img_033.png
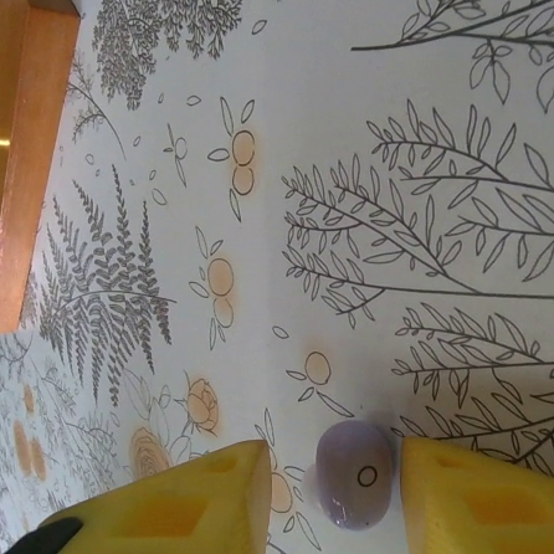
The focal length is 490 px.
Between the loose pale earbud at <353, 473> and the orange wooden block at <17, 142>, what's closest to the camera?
The loose pale earbud.

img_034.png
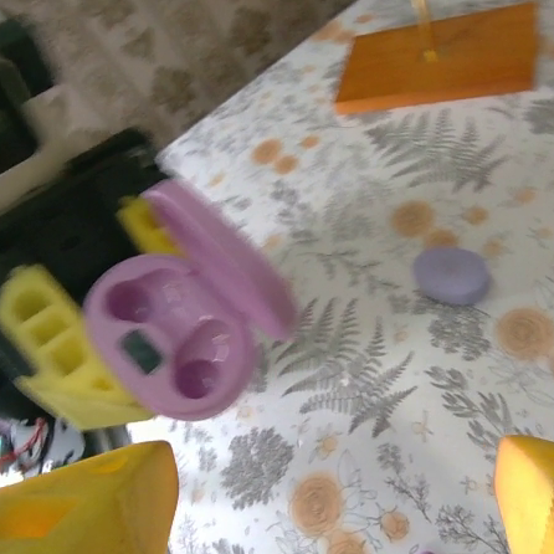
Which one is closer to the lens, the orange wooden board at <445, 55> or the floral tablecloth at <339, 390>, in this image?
The floral tablecloth.

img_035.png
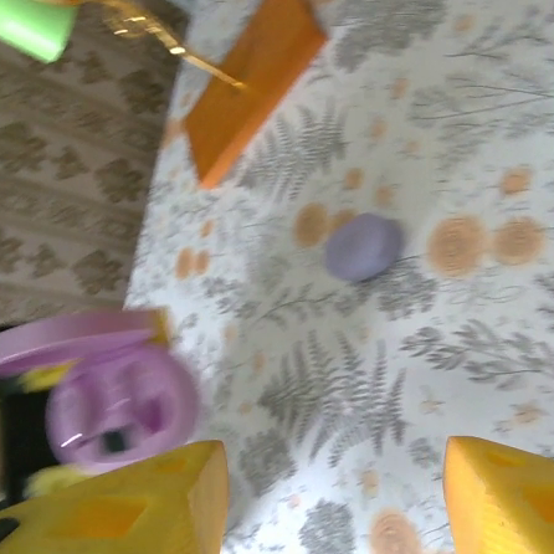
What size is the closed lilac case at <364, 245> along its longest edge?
Approx. 6.0 cm.

